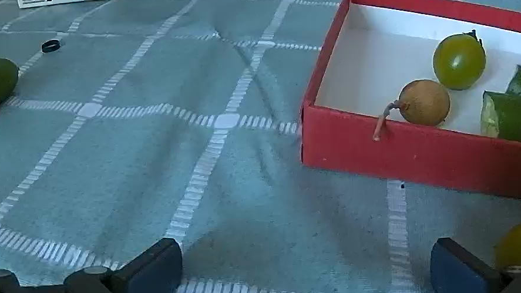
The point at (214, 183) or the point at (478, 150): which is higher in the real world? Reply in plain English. Of the point at (214, 183) and the point at (478, 150), the point at (478, 150) is higher.
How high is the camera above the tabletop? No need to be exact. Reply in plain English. The camera is 0.13 m above the tabletop.
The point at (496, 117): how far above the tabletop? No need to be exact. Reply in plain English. Measured up from the tabletop, the point at (496, 117) is at 0.03 m.
